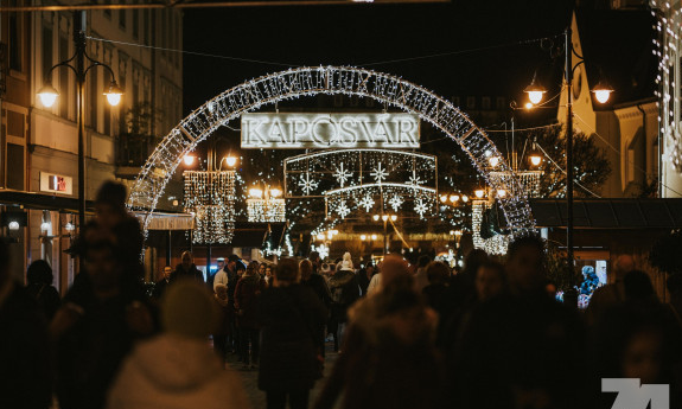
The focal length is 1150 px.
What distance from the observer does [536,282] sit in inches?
274

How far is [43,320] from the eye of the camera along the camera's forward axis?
262 inches

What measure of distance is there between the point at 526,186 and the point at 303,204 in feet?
105

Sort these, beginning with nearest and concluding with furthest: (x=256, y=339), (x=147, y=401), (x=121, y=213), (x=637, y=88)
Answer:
(x=147, y=401), (x=121, y=213), (x=256, y=339), (x=637, y=88)

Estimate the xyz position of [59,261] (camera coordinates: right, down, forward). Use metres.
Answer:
(-8.15, 1.65, 33.21)

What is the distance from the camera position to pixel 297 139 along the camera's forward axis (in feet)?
87.3

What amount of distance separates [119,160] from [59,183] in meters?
7.02

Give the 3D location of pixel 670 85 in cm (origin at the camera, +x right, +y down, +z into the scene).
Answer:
(916, -329, 3206)

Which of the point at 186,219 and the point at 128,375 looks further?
the point at 186,219

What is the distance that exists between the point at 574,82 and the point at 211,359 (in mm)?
56827

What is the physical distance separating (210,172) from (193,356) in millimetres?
27421

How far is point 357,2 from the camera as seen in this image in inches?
416

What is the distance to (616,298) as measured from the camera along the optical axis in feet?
39.8

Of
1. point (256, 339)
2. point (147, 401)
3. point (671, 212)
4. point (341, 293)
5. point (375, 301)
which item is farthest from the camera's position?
point (671, 212)

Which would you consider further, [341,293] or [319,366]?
[341,293]

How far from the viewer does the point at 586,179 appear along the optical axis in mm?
50699

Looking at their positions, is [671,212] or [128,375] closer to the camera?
[128,375]

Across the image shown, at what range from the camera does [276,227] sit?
175 feet

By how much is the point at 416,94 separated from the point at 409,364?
1957cm

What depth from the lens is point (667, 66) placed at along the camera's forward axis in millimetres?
31606

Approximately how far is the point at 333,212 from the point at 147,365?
52.1 metres

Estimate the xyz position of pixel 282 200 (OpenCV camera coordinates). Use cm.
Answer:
(-225, -14, 4457)

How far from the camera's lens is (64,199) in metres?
24.6
